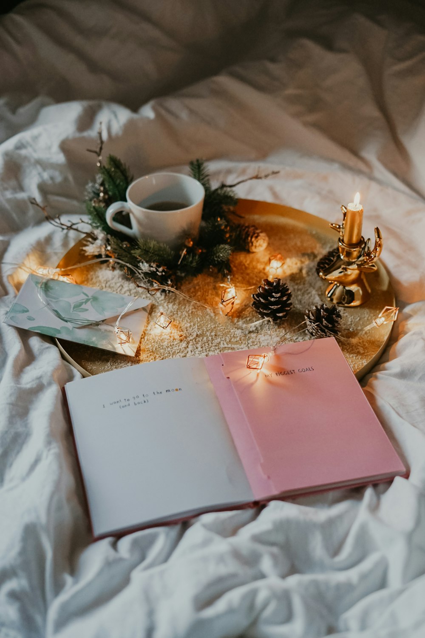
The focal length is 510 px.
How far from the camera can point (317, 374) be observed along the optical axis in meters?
0.65

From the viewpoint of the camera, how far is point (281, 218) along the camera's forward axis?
0.91m

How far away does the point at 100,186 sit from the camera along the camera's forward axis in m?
0.86

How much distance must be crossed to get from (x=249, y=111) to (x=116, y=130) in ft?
0.95

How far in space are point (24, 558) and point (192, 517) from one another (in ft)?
0.54

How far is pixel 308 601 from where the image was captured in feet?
1.53

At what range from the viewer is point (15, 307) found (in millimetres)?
729

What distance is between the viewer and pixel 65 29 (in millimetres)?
1016

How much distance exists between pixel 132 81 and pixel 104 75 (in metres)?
0.06

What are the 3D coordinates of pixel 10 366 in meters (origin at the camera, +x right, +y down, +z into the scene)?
(-0.25, 0.06, 0.64)

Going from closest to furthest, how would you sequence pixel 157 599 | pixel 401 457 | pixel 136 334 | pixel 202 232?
pixel 157 599 < pixel 401 457 < pixel 136 334 < pixel 202 232

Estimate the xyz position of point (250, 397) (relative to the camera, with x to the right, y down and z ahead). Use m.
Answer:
(0.05, 0.09, 0.62)

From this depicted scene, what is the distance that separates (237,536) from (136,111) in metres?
0.90

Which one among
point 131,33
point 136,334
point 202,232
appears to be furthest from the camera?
point 131,33

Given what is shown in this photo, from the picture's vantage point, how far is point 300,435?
588 mm

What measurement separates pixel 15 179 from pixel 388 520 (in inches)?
31.5

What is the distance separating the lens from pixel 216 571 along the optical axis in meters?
0.47

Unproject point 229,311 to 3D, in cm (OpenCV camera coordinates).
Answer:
(2, -1, 74)

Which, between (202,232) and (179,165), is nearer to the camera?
(202,232)

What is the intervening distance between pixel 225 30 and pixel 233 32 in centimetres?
2

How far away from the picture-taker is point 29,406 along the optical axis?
2.01ft

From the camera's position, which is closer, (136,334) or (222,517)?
(222,517)

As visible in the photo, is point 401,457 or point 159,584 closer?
point 159,584
